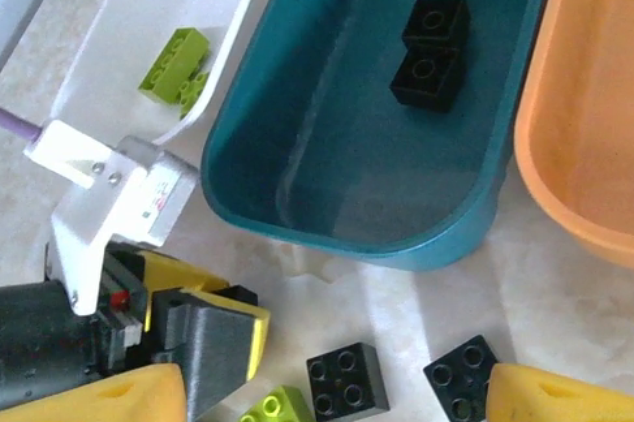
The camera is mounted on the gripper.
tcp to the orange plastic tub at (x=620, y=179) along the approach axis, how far Approx. 15.4 centimeters
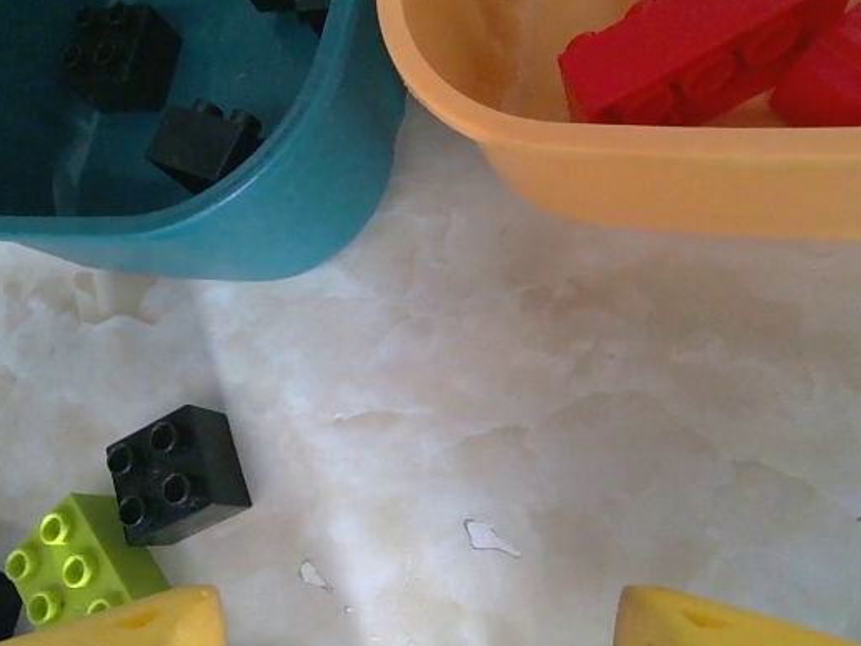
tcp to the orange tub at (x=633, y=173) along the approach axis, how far Approx. 6.3 centimeters
